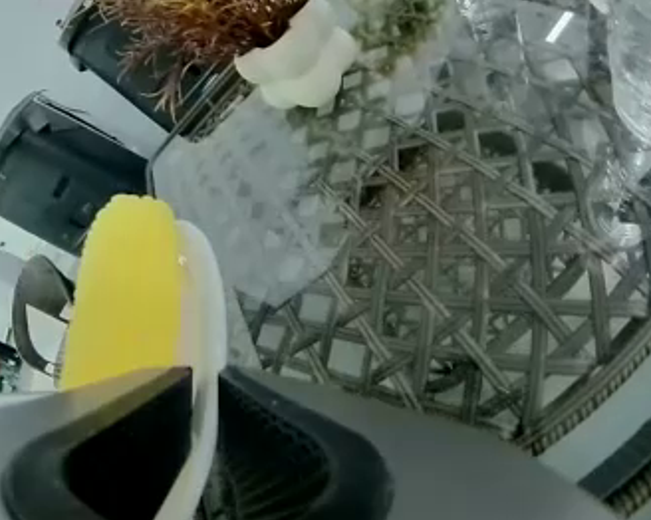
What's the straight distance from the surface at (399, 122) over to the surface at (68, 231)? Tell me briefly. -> About 148 cm, straight-line.
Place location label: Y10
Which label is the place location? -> Y10
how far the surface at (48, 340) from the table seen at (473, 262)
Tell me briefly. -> It's about 163 cm.
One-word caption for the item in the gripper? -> Corn
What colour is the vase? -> The vase is white.
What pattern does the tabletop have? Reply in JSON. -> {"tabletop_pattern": "woven lattice"}
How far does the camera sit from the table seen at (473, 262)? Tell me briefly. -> About 18 cm.
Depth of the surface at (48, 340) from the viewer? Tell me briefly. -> Looks like 101 cm.
